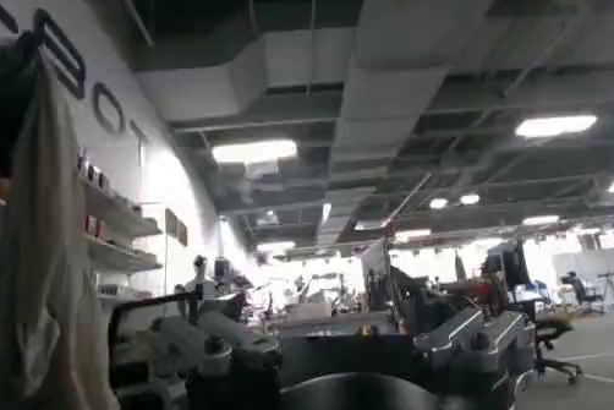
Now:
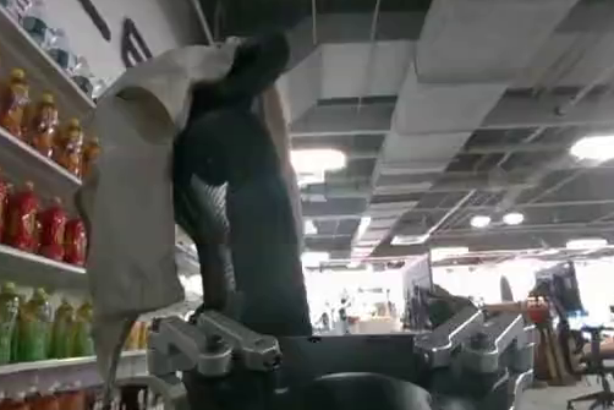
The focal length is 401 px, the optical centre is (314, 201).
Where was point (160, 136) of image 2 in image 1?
moved
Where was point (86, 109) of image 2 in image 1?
hidden
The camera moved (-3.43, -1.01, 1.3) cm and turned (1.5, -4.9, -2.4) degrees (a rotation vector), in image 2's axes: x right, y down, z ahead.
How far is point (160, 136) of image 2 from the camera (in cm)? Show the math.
Same point in image 1: it moved, so can't triangulate
Depth by eye ≈ 35.7 cm
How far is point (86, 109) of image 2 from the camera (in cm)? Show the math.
Same point in image 1: hidden, so can't triangulate
Depth by eye ≈ 112.4 cm
